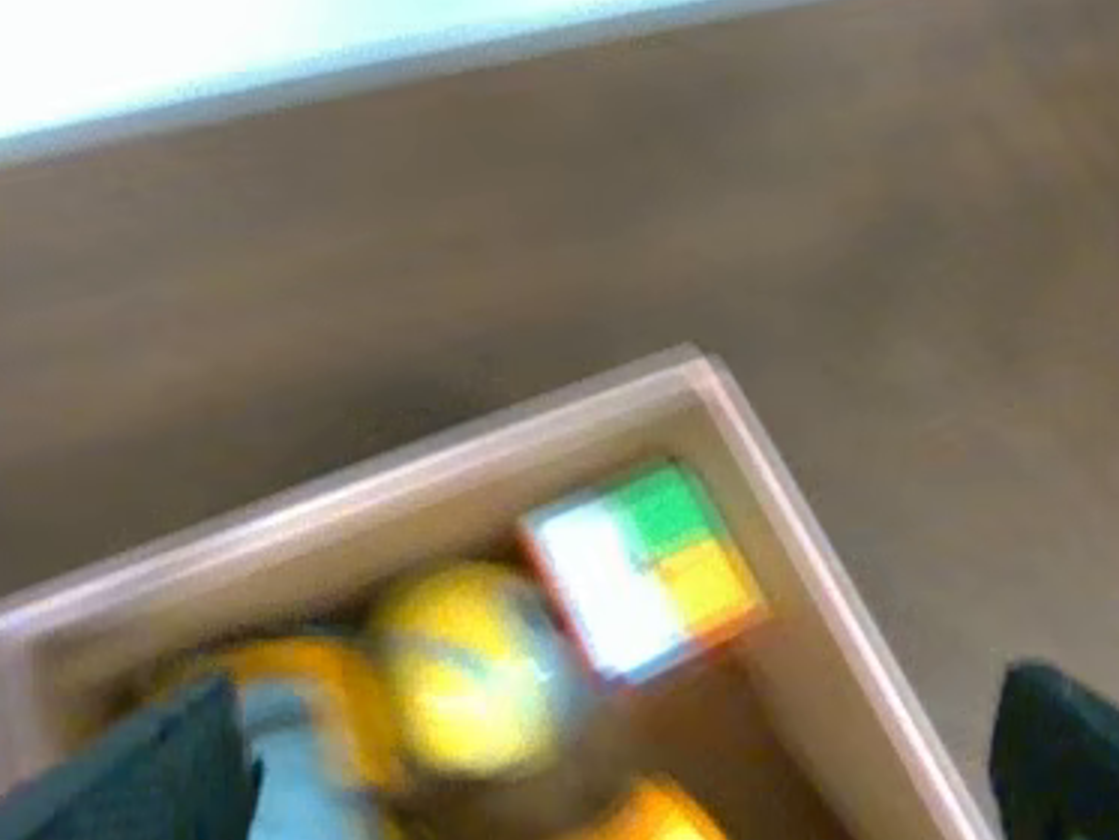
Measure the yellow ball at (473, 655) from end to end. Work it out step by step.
Physical size: about 5.8 cm
Edges: (447, 567), (508, 771)
Size in the image = sqrt((508 - 447)^2 + (771 - 567)^2) = 213 px
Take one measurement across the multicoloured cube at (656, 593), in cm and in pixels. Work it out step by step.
Physical size: about 5.4 cm
Edges: (605, 490), (688, 656)
Size in the image = sqrt((688 - 605)^2 + (656 - 490)^2) = 186 px
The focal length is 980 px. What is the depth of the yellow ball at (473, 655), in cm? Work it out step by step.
Depth = focal length * physical size / size in the image = 980 * 5.8 / 213 = 26.7 cm
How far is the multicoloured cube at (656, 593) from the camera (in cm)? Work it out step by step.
Depth = focal length * physical size / size in the image = 980 * 5.4 / 186 = 28.5 cm
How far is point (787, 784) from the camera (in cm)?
30.8
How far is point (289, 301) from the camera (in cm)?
37.8
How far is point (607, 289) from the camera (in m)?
0.394
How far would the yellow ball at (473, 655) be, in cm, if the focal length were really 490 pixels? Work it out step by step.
Depth = focal length * physical size / size in the image = 490 * 5.8 / 213 = 13.3 cm
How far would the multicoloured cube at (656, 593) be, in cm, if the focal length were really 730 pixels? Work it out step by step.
Depth = focal length * physical size / size in the image = 730 * 5.4 / 186 = 21.2 cm
